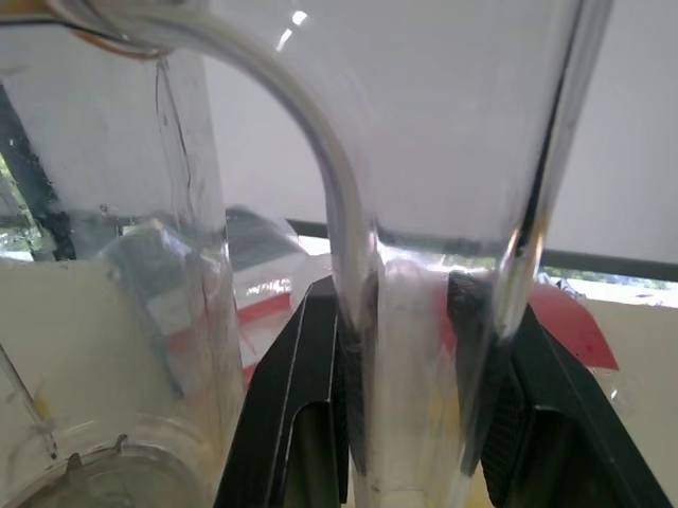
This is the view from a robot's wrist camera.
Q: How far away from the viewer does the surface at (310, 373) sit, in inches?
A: 2.5 inches
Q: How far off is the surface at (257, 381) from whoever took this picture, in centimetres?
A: 6.1 centimetres
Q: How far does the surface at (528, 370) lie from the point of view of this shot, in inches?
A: 2.5 inches
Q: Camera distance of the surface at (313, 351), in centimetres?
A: 6.5 centimetres
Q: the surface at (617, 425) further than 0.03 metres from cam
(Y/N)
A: Y
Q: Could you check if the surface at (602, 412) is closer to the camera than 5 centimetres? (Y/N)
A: N
